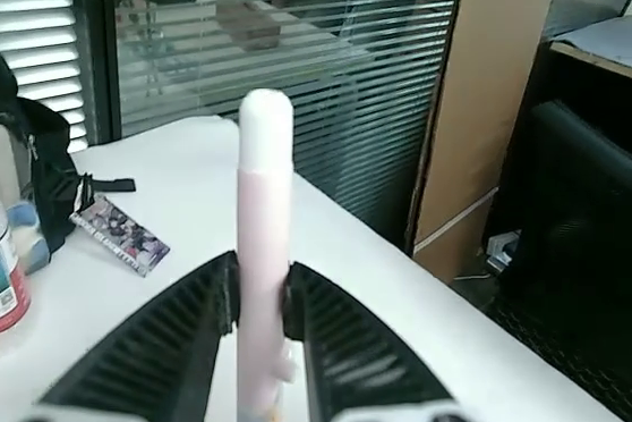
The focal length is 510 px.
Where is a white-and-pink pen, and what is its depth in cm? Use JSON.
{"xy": [265, 170], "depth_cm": 12.2}
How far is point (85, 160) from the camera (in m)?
0.66
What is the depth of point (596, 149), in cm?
46.1
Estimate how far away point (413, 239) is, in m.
1.18
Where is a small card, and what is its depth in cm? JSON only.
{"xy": [104, 220], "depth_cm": 53.0}
